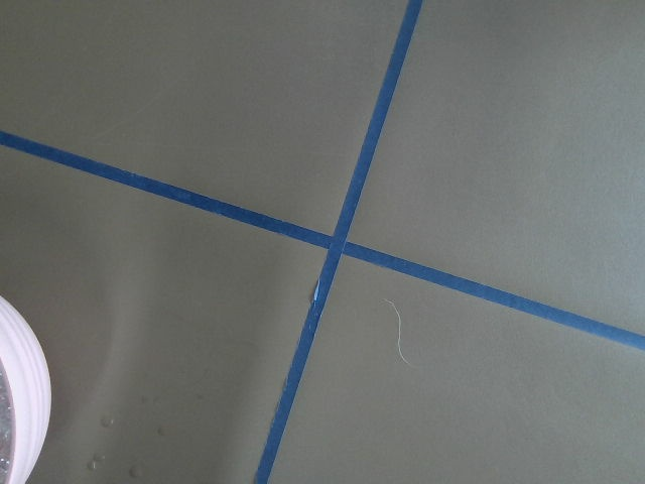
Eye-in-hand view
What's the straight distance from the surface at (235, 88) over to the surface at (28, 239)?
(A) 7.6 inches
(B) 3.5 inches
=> (A) 7.6 inches
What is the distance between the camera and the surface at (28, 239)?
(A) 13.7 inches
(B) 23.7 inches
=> (A) 13.7 inches
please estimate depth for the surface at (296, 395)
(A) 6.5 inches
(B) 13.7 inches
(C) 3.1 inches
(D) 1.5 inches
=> (B) 13.7 inches
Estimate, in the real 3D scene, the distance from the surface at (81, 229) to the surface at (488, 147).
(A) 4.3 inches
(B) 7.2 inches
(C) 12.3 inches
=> (C) 12.3 inches
